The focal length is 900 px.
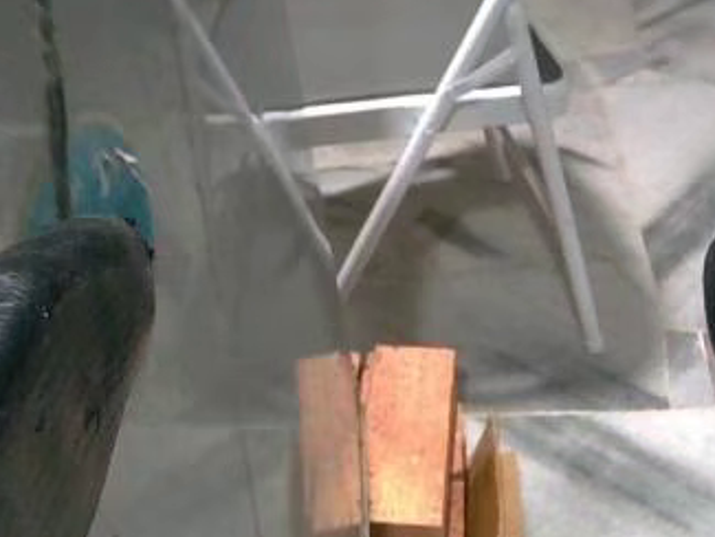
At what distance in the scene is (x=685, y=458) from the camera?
3.227 ft

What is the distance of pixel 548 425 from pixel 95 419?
0.989 meters

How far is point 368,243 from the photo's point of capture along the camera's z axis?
931 millimetres

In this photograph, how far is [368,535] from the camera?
2.358 ft

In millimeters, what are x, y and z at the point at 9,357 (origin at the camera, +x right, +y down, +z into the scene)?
(-26, 7, 69)

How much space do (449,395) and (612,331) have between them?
1.185ft

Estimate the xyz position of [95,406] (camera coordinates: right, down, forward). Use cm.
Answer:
(-2.5, 1.3, 8.7)

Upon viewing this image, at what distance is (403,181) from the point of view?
89.3 centimetres

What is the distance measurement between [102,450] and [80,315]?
19mm

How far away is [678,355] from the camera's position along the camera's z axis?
1.088m

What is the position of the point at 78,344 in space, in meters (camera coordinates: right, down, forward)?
(-0.025, 0.007, 0.080)

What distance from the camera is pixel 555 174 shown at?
0.922 meters

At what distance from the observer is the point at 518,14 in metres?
0.808

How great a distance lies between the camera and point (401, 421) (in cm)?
84.1

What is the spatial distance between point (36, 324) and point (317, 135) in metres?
0.821

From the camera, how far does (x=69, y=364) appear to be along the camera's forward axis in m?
0.078
